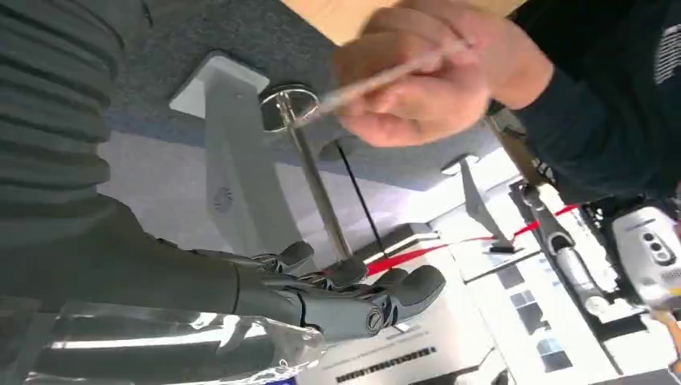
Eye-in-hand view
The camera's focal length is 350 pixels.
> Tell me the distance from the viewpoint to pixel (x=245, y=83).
Roughly 1.42 metres.
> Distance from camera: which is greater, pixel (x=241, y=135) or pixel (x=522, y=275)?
It's pixel (x=522, y=275).
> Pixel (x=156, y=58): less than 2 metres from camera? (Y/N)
Y
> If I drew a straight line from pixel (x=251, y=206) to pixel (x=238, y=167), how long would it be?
approx 0.15 metres
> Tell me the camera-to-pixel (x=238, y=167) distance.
Pixel (x=238, y=167) sits about 1.19 metres away.
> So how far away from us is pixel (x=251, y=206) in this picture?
It's about 1.16 metres away.
